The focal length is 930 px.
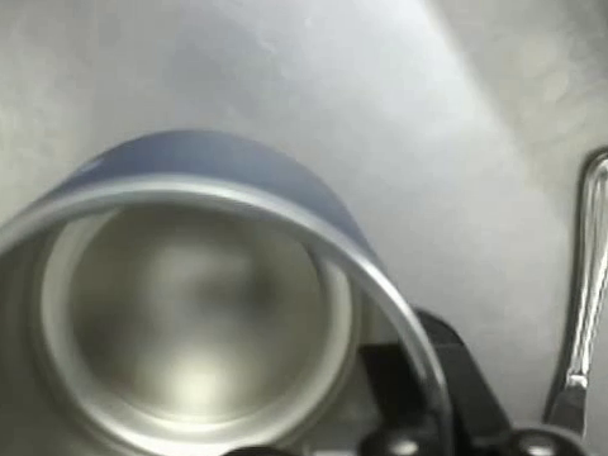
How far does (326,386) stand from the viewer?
0.222 m

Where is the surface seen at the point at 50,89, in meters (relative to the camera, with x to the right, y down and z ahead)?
(-0.105, -0.057, 0.383)

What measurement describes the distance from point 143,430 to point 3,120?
0.214 m

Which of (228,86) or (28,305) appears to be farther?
(228,86)

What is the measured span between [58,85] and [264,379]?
0.678 feet

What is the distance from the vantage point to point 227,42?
381 millimetres

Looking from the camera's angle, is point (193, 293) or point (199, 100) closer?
point (193, 293)

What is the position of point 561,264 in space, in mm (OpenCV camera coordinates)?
(113, 16, 417)

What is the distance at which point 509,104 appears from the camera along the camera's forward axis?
0.393 m

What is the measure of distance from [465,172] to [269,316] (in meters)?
0.198

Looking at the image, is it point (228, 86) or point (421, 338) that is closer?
point (421, 338)

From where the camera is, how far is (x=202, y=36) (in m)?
0.379

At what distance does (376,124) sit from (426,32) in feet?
0.136

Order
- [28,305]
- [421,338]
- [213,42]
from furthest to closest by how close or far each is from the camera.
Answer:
[213,42] → [28,305] → [421,338]

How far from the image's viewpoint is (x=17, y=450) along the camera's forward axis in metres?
0.186

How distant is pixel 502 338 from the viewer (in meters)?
0.429

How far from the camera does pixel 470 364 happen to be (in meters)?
0.159

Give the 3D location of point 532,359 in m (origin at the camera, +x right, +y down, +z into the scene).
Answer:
(0.105, 0.061, 0.433)

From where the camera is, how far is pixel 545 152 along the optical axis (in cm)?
40.0

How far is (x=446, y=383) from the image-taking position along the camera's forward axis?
0.499 ft

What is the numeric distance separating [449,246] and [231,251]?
0.206m

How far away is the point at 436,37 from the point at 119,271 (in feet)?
0.693

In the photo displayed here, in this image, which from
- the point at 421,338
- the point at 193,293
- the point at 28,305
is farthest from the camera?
the point at 193,293
